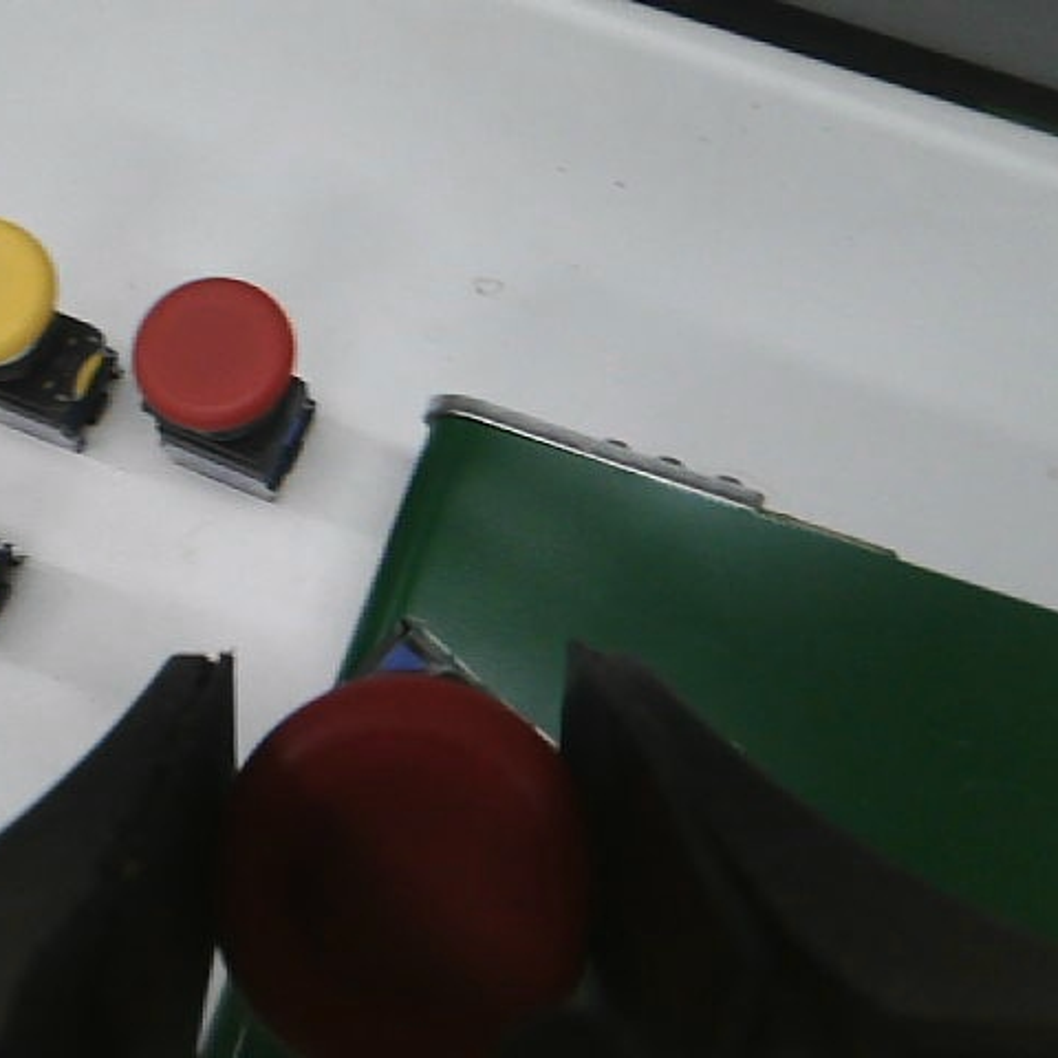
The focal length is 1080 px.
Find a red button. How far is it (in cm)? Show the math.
Position in the image: (214, 342)
Opposite edges: (135, 354), (294, 354)
Span in the image = 294 - 135 = 159 px
Physical span ≈ 3.7 cm
Distance = focal length * physical span / span in the image = 1080 * 3.7 / 159 = 25.1 cm
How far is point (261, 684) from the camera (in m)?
0.305
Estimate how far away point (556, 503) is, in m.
0.250
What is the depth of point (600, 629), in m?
0.244
